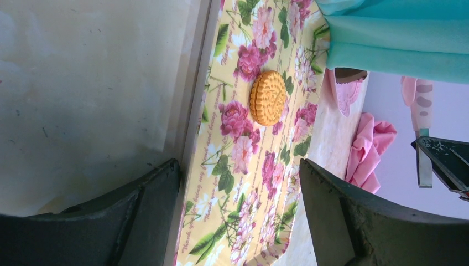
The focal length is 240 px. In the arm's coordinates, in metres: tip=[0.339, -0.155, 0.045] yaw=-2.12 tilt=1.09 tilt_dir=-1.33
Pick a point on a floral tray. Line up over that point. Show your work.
Floral tray: pixel (272, 36)
Where the gripper would land: (202, 155)
Gap right in the picture ~ 0.085 m
Gap up in the picture ~ 0.093 m
Picture right, in the arm's axes = (cos(yaw), sin(yaw)) = (cos(-2.12), sin(-2.12)) = (-0.522, -0.853)
Picture up, in the arm's axes = (-sin(yaw), cos(yaw)) = (0.853, -0.522)
Move = gap right * picture right + gap up * picture up = 0.085 * (-0.522, -0.853) + 0.093 * (0.853, -0.522) = (0.035, -0.121) m
Goal = tip + move = (0.339, -0.155) + (0.035, -0.121) = (0.374, -0.276) m
Length of the move = sqrt(0.035**2 + (-0.121)**2) = 0.126 m
Lined up before the move (within 0.02 m)? 0.126 >= 0.02, so no
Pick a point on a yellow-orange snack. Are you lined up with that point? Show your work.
Yellow-orange snack: pixel (267, 91)
Where the gripper would land: (202, 155)
Gap right in the picture ~ 0.062 m
Gap up in the picture ~ 0.044 m
Picture right, in the arm's axes = (cos(yaw), sin(yaw)) = (cos(-2.12), sin(-2.12)) = (-0.522, -0.853)
Picture up, in the arm's axes = (-sin(yaw), cos(yaw)) = (0.853, -0.522)
Move = gap right * picture right + gap up * picture up = 0.062 * (-0.522, -0.853) + 0.044 * (0.853, -0.522) = (0.005, -0.076) m
Goal = tip + move = (0.339, -0.155) + (0.005, -0.076) = (0.344, -0.231) m
Length of the move = sqrt(0.005**2 + (-0.076)**2) = 0.076 m
Lined up (within 0.02 m)? 0.076 >= 0.02, so no
